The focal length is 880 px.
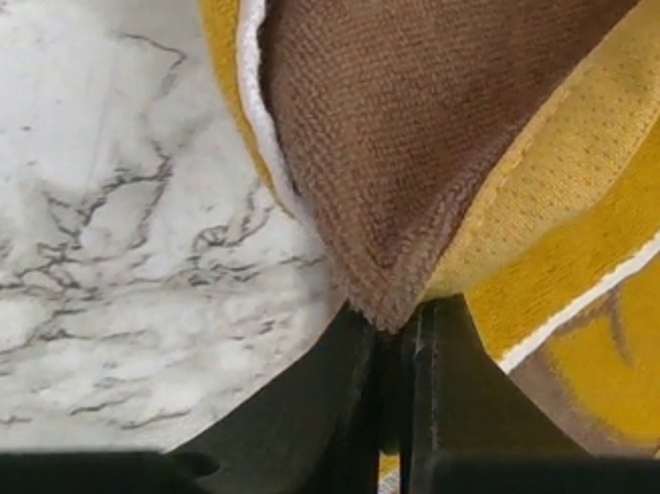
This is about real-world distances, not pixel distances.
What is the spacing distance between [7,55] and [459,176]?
130mm

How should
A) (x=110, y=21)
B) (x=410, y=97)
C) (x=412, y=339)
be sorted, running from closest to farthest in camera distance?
(x=412, y=339), (x=410, y=97), (x=110, y=21)

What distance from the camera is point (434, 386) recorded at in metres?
0.096

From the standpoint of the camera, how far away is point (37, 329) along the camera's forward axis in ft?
0.765

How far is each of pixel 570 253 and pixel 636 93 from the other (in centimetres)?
11.5

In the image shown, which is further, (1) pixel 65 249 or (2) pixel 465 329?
(1) pixel 65 249

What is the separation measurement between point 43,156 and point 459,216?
0.130 m

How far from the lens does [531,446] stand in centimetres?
7.9

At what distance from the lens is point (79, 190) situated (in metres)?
0.224

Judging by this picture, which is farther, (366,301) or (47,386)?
(47,386)

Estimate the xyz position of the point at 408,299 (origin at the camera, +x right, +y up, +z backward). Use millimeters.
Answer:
(11, -7, -123)

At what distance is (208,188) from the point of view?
229 mm

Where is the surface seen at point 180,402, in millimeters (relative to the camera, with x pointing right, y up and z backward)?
(-39, -41, -246)

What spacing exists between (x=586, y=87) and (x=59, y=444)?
176 mm

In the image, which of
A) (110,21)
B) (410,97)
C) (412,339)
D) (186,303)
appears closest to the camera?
(412,339)

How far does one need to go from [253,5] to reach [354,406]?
0.074m

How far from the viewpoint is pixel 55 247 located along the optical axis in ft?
0.747

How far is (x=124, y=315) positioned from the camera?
0.236 m

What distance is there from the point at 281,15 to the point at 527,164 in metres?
0.049

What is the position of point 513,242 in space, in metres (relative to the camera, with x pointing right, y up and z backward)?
(0.027, 0.001, -0.128)

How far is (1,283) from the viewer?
0.228 m

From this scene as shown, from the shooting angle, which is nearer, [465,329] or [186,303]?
[465,329]

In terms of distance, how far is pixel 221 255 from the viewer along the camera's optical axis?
0.772ft
